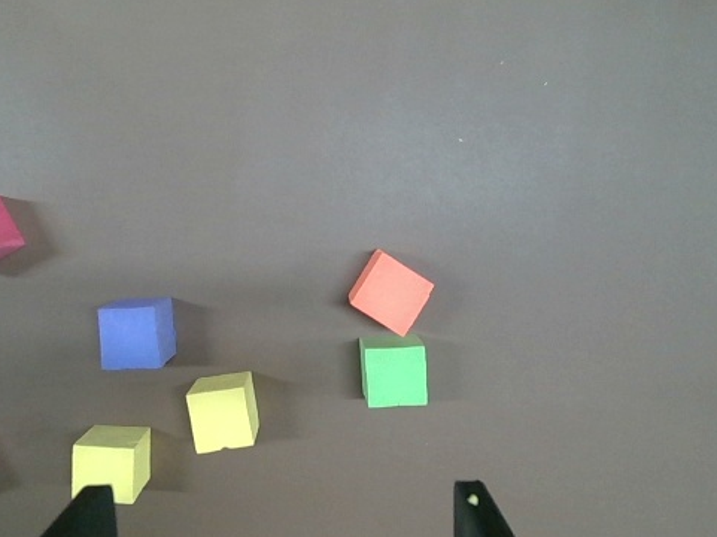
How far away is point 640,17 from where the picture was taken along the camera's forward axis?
595 millimetres

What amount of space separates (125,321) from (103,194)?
0.14 m

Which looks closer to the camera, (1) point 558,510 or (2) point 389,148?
(2) point 389,148

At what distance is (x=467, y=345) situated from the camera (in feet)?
2.04

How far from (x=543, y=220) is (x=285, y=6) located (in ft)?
1.12

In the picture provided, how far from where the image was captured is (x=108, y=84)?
58.0 centimetres

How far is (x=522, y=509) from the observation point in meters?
0.64

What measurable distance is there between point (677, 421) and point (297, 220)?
0.46 metres

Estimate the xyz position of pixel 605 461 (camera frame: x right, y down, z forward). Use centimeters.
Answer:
(27.0, 21.1, 63.9)

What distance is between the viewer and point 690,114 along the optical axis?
60.7 cm

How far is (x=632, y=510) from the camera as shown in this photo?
2.119 ft

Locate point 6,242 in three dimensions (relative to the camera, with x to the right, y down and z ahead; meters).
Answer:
(-0.353, -0.026, 0.556)

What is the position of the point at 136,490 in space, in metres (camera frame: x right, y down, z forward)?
(-0.230, 0.229, 0.577)

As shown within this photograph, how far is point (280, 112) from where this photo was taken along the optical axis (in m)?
0.59

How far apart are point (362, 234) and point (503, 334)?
183 mm

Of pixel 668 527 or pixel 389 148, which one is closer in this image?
pixel 389 148

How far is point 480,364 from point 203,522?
35.5 centimetres

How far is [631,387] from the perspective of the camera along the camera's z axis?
63.3 cm

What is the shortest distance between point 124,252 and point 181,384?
0.15 metres

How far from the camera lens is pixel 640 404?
635 mm
